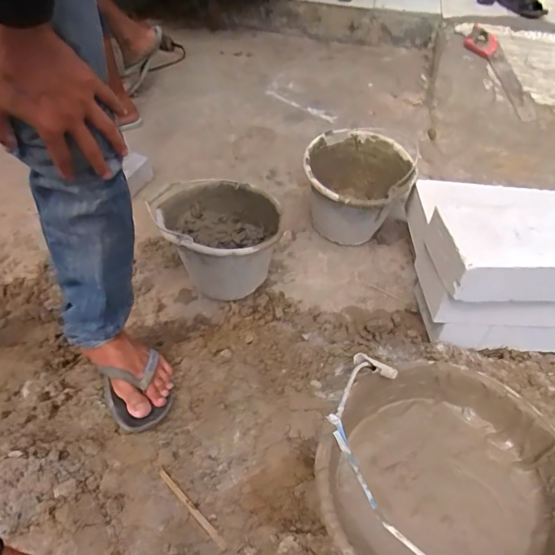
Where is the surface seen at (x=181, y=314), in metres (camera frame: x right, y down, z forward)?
(-0.221, 0.087, 1.041)

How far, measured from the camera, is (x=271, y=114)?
4.964 feet

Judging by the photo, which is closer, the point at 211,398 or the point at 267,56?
the point at 211,398

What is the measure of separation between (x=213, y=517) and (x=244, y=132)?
1.16 meters

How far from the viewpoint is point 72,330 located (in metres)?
0.77

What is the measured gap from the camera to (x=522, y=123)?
4.654 feet

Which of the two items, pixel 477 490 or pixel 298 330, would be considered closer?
pixel 477 490

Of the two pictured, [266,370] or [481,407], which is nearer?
[481,407]

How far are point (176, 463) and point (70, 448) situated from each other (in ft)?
0.51

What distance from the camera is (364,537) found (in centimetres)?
47.4

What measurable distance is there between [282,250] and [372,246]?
0.26 m

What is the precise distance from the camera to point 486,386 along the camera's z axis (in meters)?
0.56

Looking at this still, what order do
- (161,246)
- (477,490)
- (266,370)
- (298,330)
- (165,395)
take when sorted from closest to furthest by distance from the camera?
(477,490) → (165,395) → (266,370) → (298,330) → (161,246)

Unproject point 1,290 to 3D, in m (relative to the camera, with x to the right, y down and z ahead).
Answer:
(-0.648, 0.031, 1.076)

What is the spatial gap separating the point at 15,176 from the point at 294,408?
3.537 feet

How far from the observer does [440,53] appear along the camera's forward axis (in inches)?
63.30

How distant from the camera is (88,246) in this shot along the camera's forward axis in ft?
2.13

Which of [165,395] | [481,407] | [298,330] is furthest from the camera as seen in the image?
[298,330]

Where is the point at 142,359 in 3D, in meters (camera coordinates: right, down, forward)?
(-0.233, 0.142, 0.781)

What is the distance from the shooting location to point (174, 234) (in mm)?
938

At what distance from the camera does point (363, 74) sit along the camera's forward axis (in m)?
1.66

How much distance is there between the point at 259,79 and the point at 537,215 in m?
1.11

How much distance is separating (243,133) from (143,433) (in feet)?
3.38
